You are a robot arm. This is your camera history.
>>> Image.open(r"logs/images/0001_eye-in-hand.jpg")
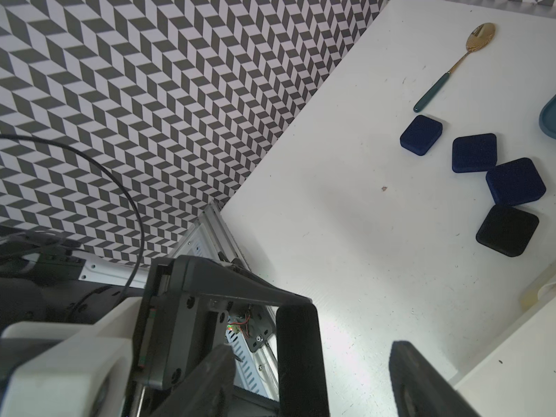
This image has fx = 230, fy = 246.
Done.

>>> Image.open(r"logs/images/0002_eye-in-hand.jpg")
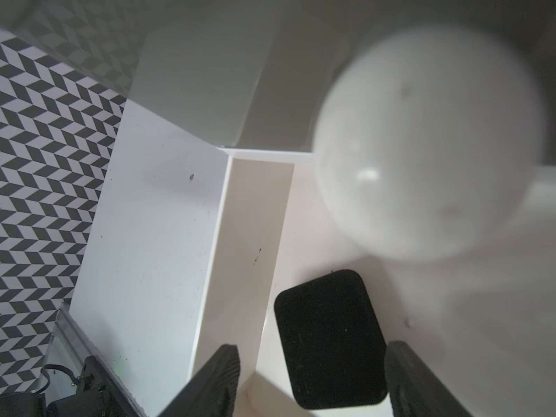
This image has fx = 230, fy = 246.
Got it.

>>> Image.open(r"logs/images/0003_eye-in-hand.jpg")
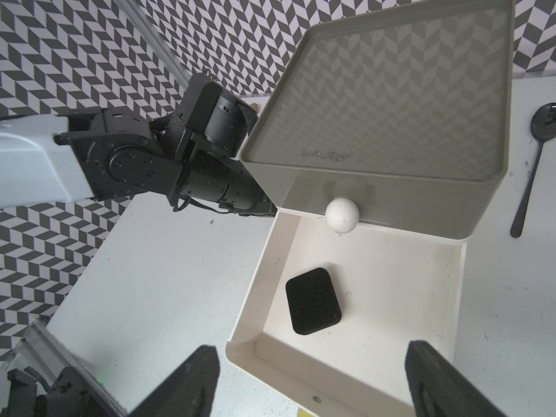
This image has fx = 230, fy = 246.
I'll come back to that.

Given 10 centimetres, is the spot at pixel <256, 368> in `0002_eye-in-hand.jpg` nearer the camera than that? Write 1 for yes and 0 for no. 0
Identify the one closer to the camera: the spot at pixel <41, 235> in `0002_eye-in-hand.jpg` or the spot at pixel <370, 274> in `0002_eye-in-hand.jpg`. the spot at pixel <370, 274> in `0002_eye-in-hand.jpg`
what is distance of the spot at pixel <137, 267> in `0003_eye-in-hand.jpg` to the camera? ~53.4 centimetres
